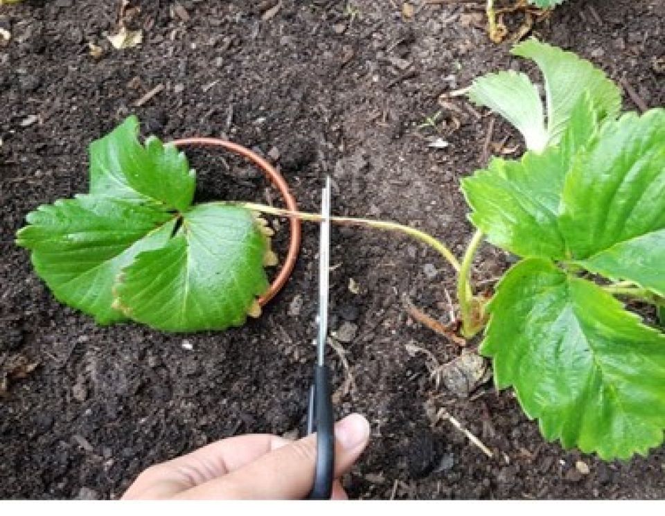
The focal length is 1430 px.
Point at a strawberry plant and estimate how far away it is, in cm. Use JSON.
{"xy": [148, 243], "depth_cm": 88.5}
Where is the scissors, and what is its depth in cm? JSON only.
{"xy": [321, 368], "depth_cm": 83.7}
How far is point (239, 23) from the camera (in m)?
1.022
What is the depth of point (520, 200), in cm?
75.0
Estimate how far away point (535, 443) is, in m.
0.880
